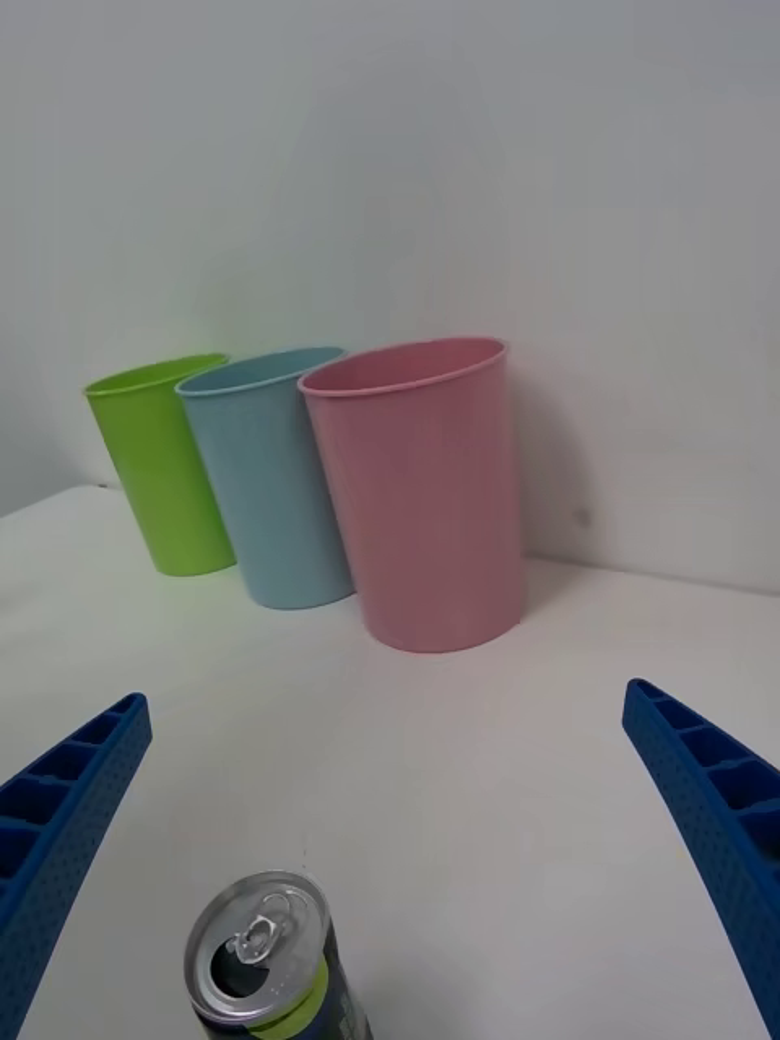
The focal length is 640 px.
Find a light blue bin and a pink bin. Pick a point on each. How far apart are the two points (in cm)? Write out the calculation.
Light blue bin: pixel (259, 449), depth ≈ 54.9 cm
Pink bin: pixel (421, 472), depth ≈ 45.1 cm
Difference in the image plane ≈ 13.6 cm
Depth difference = 54.9 - 45.1 = 9.8 cm
Straight-line distance = √(difference in the image plane² + depth difference²) = √(13.6² + 9.8²) = 16.8 cm
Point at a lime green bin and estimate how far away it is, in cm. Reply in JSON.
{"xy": [147, 434], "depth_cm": 66.0}
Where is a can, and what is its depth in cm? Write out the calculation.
Position in the image: (268, 954)
Edges: (191, 998), (337, 948)
Apparent size = √((337 - 191)² + (998 - 948)²) = 154 px
Physical size ≈ 5.0 cm
Depth = focal length × physical size / apparent size = 640 × 5.0 / 154 = 20.8 cm
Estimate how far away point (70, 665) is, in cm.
60.4
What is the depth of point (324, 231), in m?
0.62
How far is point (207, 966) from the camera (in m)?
0.22
